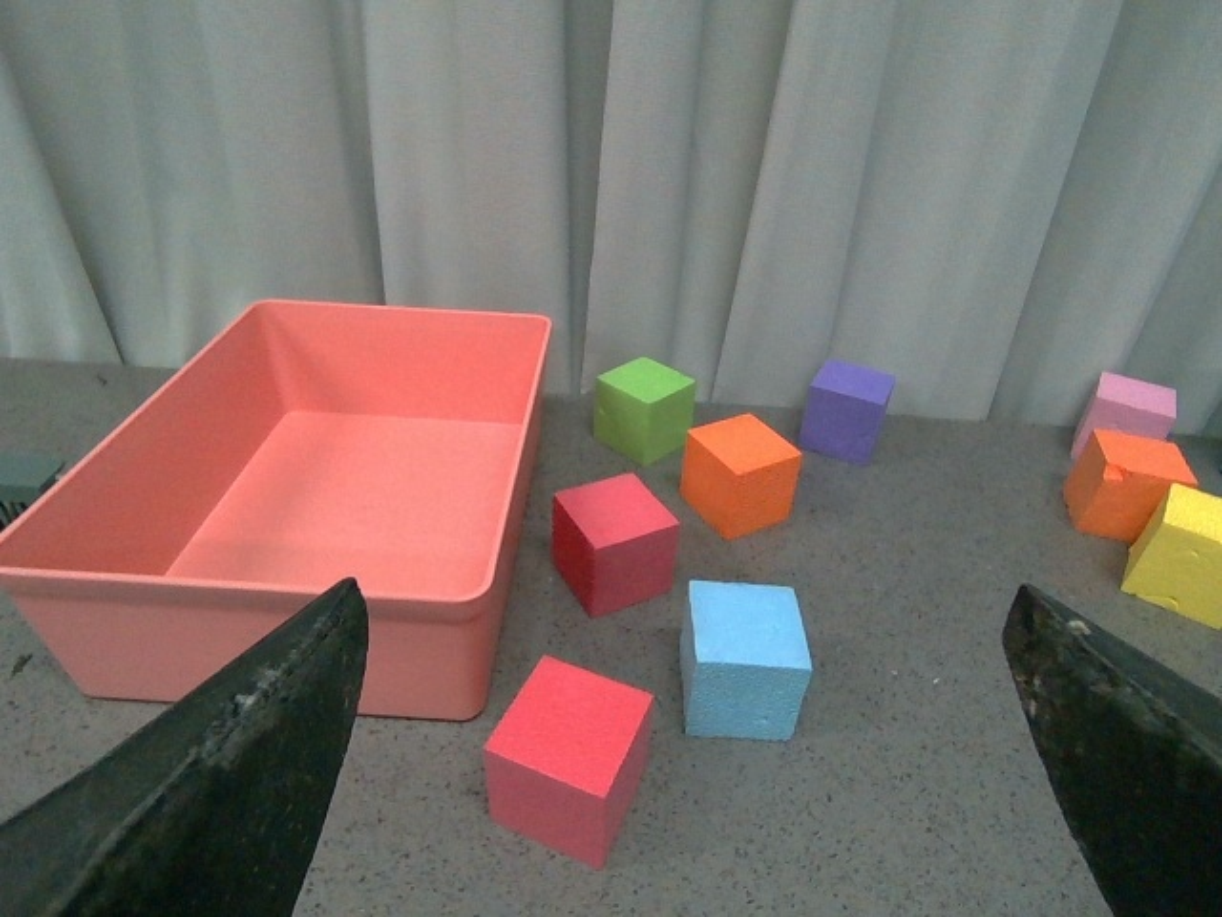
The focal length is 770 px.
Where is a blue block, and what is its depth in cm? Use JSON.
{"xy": [745, 654], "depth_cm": 38.6}
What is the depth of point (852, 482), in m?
0.634
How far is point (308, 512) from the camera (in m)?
0.556
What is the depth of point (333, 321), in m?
0.628
